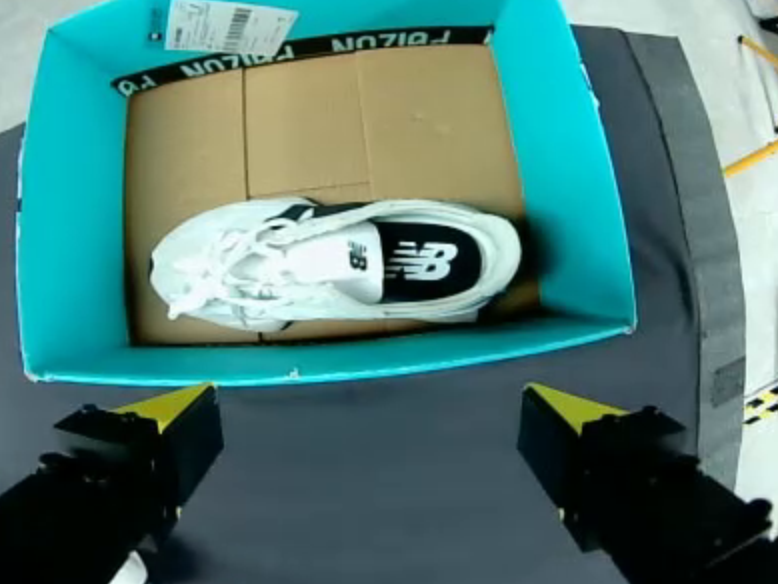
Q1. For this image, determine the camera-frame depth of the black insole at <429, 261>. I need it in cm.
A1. Around 31.9 centimetres.

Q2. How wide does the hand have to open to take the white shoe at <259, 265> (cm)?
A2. Just about 7.6 centimetres.

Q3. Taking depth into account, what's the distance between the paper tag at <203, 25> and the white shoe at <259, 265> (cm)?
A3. It's about 21.2 centimetres.

